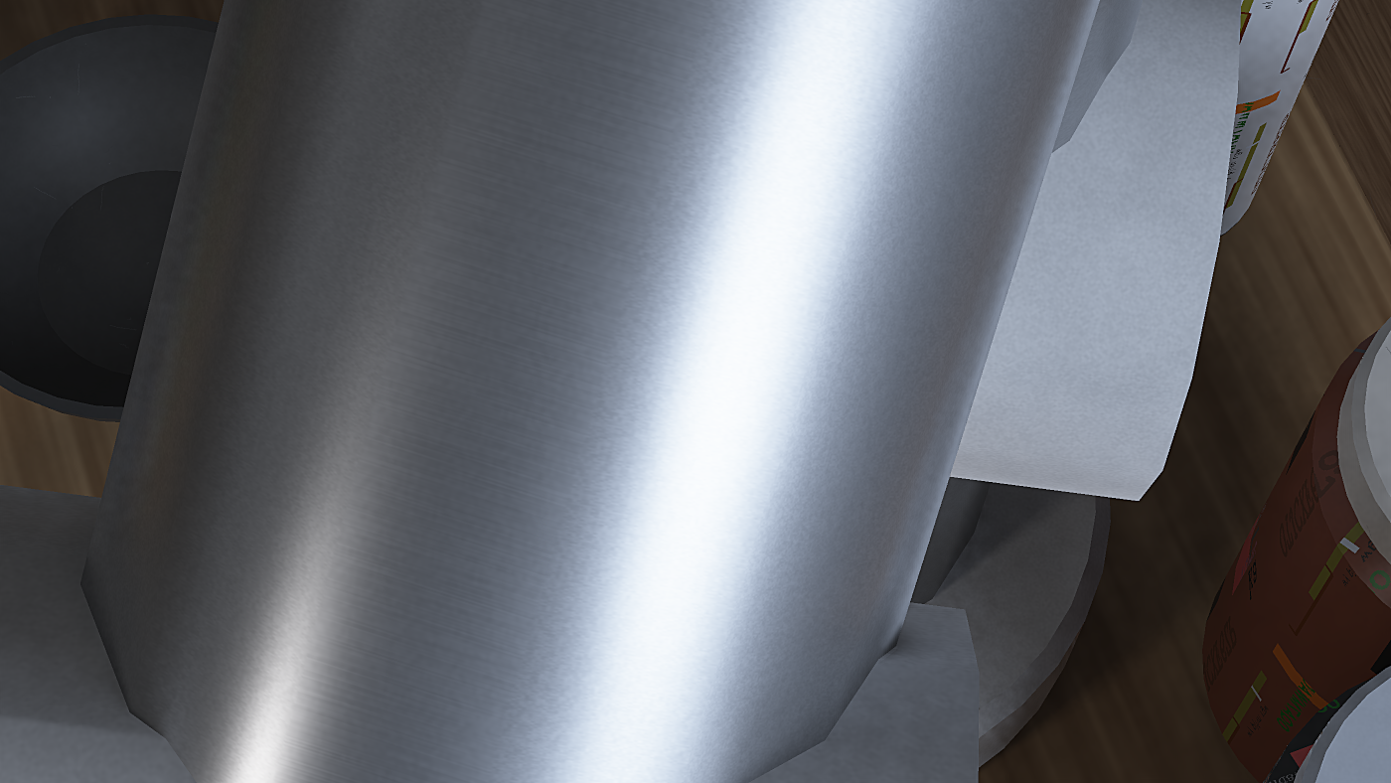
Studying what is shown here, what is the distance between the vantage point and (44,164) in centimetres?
70.1

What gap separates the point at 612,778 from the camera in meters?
0.273

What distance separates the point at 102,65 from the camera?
69.9 cm

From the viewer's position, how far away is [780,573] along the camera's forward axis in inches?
10.78

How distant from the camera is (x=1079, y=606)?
0.639 m

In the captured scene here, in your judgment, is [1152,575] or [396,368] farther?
[1152,575]

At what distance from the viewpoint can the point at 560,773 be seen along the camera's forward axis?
271 millimetres

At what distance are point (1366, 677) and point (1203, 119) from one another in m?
0.155

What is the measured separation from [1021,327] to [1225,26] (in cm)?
5.9

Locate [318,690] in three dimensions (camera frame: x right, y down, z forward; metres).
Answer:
(-0.034, 0.027, 0.269)

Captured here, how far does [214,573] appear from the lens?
0.275 metres

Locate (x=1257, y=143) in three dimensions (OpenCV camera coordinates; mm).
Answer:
(129, -57, 677)

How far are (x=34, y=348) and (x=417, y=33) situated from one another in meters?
0.442

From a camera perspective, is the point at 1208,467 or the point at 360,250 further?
the point at 1208,467

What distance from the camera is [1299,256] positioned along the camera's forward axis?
721 mm

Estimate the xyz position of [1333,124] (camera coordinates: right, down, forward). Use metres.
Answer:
(0.351, -0.147, 1.624)

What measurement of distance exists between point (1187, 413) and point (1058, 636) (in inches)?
3.49

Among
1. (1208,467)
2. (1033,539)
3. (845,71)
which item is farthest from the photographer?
(1208,467)

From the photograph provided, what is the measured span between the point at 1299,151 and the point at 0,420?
0.322m

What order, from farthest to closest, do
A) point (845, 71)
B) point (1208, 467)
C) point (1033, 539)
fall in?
point (1208, 467) → point (1033, 539) → point (845, 71)

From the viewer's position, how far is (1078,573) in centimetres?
64.1

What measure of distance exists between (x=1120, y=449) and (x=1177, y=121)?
59mm

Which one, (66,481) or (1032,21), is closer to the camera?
(1032,21)
